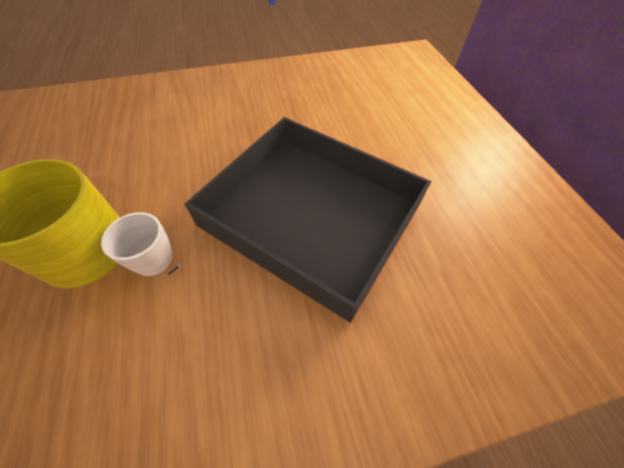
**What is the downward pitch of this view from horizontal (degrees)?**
57

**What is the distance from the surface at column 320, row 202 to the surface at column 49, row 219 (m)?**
0.34

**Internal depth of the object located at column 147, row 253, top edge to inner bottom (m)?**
0.05

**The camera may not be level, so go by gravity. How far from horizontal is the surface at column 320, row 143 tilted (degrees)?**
90

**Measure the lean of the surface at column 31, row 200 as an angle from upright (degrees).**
1

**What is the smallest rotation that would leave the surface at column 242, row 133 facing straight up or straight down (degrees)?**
0

